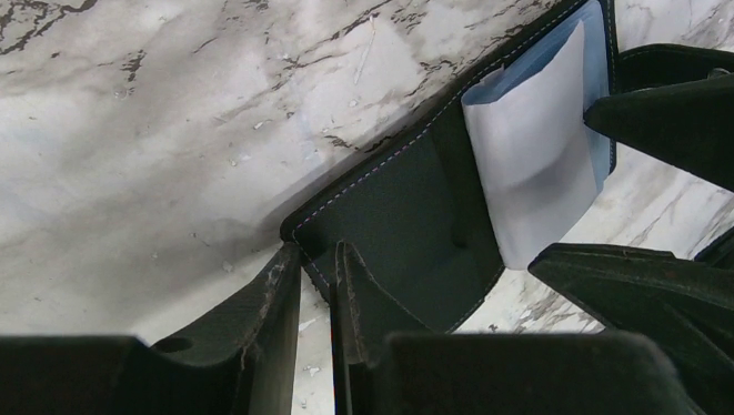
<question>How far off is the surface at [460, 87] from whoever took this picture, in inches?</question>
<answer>6.6 inches</answer>
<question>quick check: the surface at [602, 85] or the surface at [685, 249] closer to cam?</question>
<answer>the surface at [602, 85]</answer>
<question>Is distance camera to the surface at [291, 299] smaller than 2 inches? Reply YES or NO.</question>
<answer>NO</answer>
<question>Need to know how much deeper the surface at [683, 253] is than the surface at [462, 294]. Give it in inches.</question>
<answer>6.4 inches</answer>
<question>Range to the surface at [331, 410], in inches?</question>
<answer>8.6 inches</answer>
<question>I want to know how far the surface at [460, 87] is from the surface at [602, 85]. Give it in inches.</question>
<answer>2.9 inches</answer>
